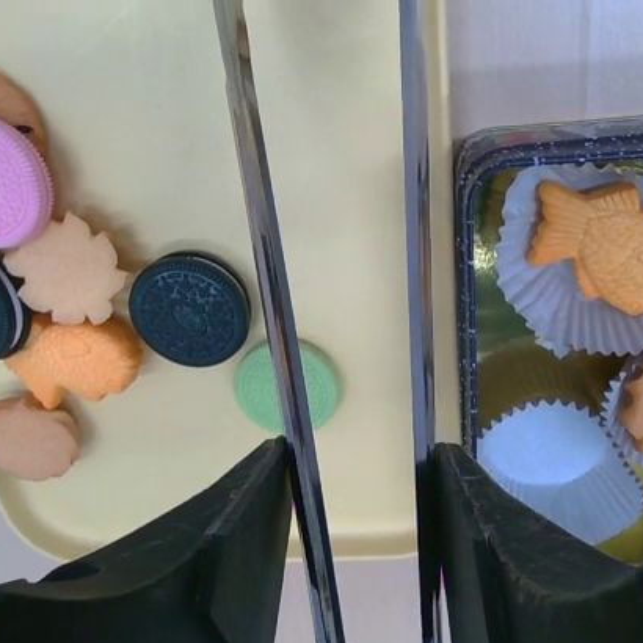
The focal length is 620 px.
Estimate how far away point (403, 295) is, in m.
0.24
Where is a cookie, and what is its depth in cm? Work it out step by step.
Position in the image: (188, 311)
Opposite edges: (129, 308), (250, 308)
Apparent span = 250 - 129 = 121 px
Physical span ≈ 4.7 cm
Depth = focal length · physical span / apparent span = 620 · 4.7 / 121 = 24.1 cm
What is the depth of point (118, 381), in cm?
24.6
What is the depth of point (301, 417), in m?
0.15
